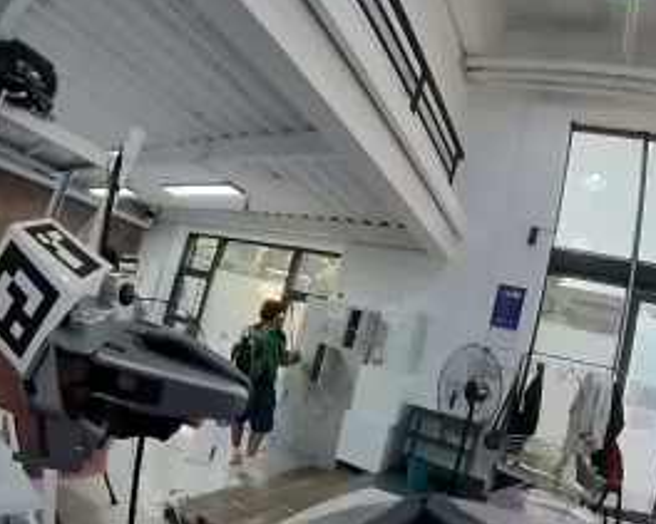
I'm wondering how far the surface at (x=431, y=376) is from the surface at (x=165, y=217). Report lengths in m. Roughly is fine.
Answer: 5.08 m
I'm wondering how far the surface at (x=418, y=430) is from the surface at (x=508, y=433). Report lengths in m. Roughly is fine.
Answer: 0.94 m
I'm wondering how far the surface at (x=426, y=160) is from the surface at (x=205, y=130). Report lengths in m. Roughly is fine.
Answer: 2.01 m
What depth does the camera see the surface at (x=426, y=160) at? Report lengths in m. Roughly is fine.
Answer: 2.98 m
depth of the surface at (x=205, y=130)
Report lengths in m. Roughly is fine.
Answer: 3.50 m
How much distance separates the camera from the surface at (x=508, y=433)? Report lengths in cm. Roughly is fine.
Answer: 295 cm
